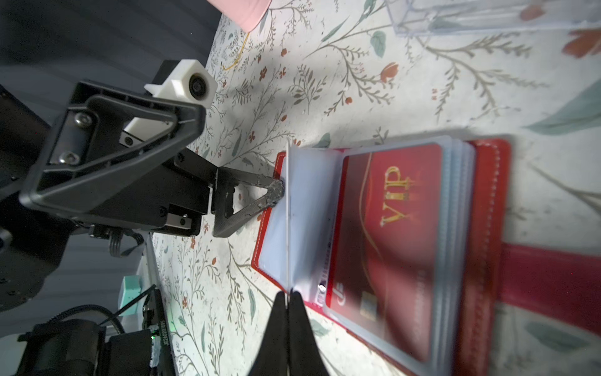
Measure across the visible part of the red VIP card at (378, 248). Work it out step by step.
True size: about 5.1 cm
Endpoints: (332, 245), (436, 253)
Size in the image = sqrt((436 - 332)^2 + (253 - 245)^2) = 104 px
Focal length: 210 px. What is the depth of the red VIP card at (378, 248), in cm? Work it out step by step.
Depth = focal length * true size / size in the image = 210 * 5.1 / 104 = 10.3 cm
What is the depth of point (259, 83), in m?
0.268
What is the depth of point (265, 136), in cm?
23.3
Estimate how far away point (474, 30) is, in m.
0.106
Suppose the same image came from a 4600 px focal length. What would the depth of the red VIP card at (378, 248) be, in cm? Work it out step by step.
Depth = focal length * true size / size in the image = 4600 * 5.1 / 104 = 225.6 cm
